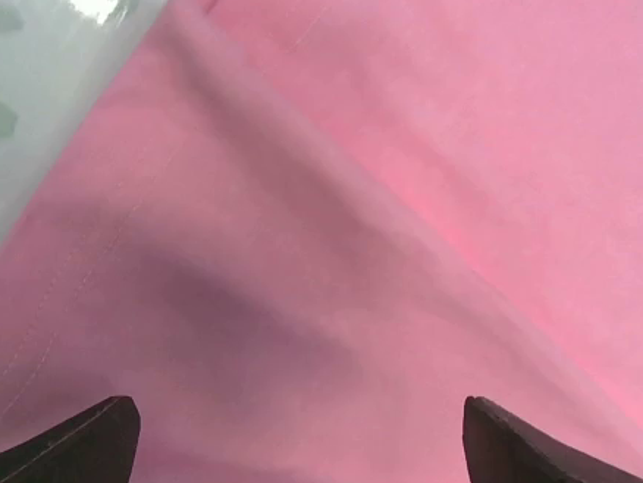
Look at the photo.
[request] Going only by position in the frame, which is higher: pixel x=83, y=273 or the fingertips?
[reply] Pixel x=83, y=273.
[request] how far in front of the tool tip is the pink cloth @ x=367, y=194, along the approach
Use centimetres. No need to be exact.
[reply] 7 cm.
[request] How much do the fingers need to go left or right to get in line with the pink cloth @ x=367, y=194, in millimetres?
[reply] Right by 21 mm.
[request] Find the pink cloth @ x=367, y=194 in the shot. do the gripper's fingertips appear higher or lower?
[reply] Lower.
